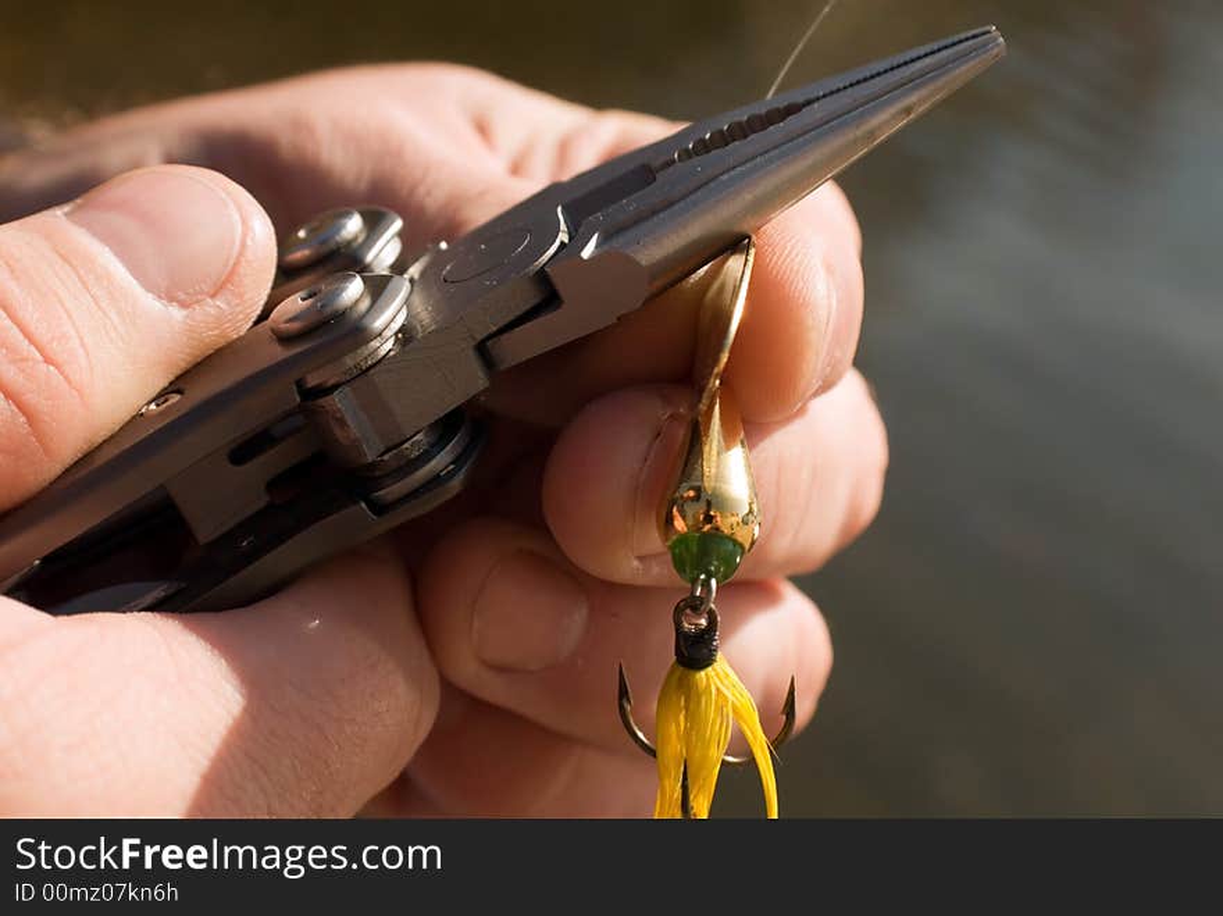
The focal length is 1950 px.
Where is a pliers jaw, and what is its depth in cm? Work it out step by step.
Location: (715, 185)
Edge pixels: (489, 348), (994, 31)
Size in pixels = √((994 − 489)² + (348 − 31)²) = 596 px
True size ≈ 5.3 cm
Depth = focal length × true size / size in pixels = 1950 × 5.3 / 596 = 17.3 cm
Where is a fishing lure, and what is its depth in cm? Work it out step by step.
Location: (706, 565)
Edge pixels: (698, 815), (735, 248)
Size in pixels = √((735 − 698)² + (815 − 248)²) = 568 px
True size ≈ 5.1 cm
Depth = focal length × true size / size in pixels = 1950 × 5.1 / 568 = 17.5 cm
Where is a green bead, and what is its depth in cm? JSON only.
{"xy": [706, 556], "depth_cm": 17.2}
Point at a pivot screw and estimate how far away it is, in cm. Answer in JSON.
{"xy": [316, 305], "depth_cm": 17.7}
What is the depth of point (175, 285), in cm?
18.1
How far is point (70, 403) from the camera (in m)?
0.18
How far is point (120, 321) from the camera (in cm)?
17.8
